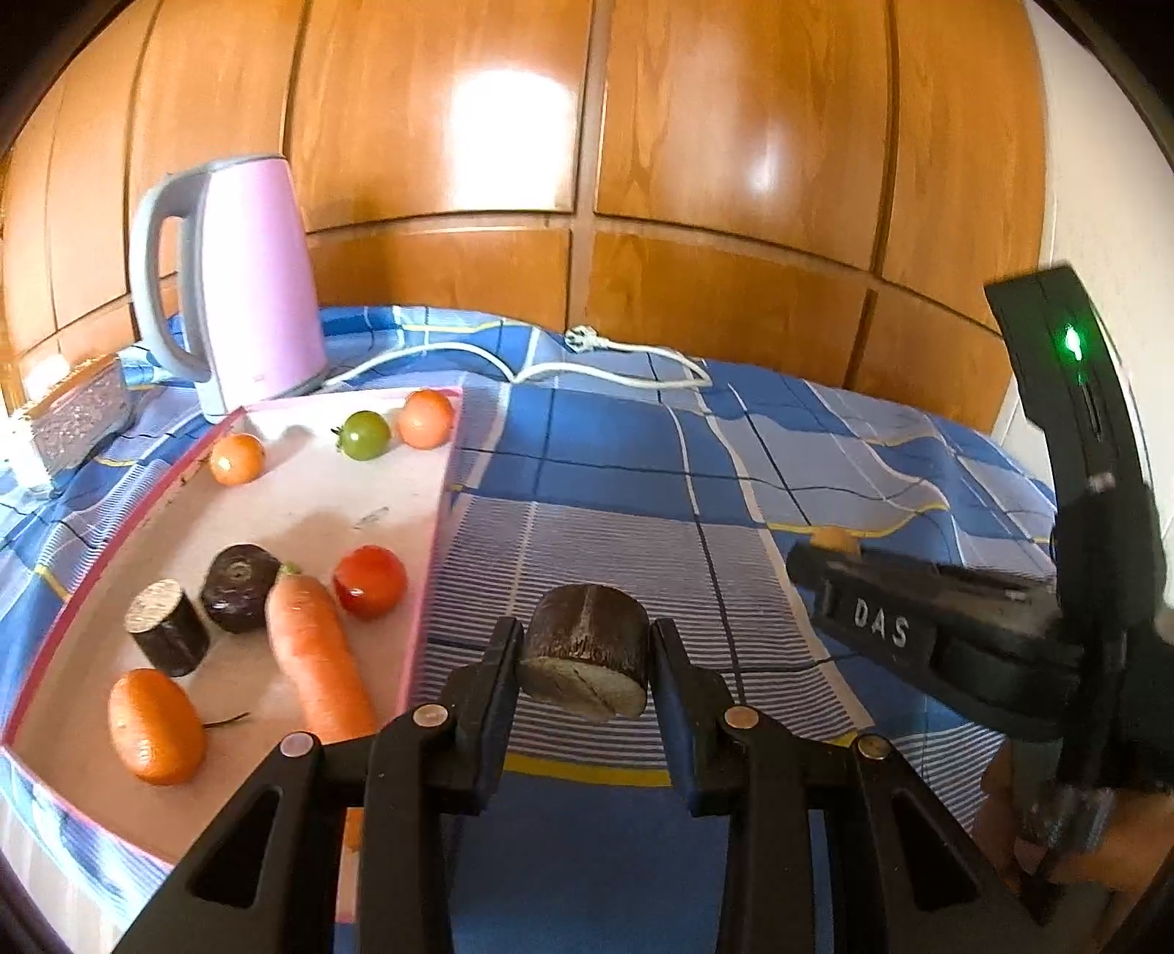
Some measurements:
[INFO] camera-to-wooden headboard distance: 15.3 in
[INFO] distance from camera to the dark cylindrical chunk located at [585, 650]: 3.7 in
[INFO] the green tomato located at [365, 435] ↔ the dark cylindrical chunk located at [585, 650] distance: 8.5 in
